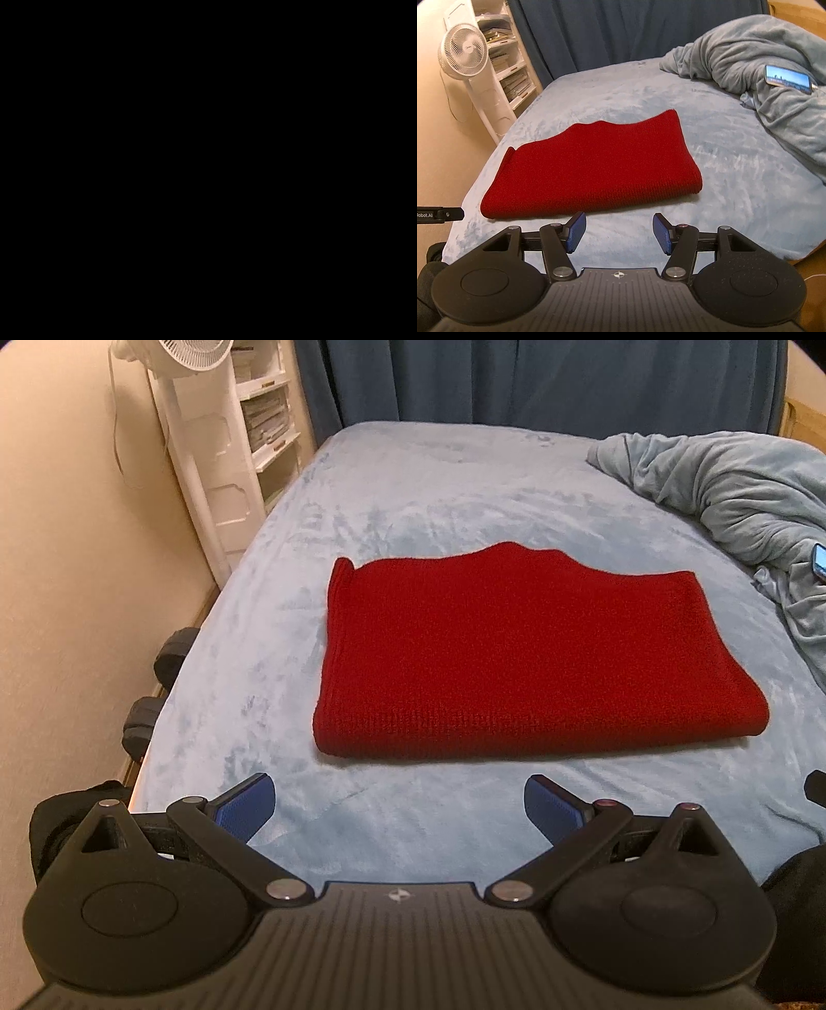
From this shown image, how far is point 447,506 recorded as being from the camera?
0.689 meters

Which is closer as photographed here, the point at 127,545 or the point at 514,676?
the point at 514,676

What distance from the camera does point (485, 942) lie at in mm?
48

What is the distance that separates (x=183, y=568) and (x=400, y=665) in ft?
3.315

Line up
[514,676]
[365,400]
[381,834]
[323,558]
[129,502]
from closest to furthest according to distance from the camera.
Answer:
[381,834]
[514,676]
[323,558]
[129,502]
[365,400]

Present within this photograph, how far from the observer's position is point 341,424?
1.199 m

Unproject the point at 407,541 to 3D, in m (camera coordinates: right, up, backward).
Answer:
(0.007, 0.232, -0.595)

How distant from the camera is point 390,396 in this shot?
1107 mm

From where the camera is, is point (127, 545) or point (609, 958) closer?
point (609, 958)

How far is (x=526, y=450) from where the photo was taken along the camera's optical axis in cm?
97.7

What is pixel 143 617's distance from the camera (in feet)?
2.812

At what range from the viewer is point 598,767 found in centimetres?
32.9

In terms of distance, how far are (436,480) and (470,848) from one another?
78.9 cm

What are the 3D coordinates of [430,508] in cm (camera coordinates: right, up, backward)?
(5.3, 33.9, -68.3)

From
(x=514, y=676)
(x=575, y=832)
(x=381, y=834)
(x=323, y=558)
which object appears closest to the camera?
(x=575, y=832)

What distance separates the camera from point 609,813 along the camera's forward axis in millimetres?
89

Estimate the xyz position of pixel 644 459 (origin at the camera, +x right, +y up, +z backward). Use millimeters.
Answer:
(655, 608, -749)

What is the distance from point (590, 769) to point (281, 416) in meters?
1.429

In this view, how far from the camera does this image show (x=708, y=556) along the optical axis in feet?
1.949

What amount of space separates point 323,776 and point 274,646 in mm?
190

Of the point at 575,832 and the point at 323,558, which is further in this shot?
the point at 323,558

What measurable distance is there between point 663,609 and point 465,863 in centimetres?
39.2

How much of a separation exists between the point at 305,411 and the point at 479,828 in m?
1.513
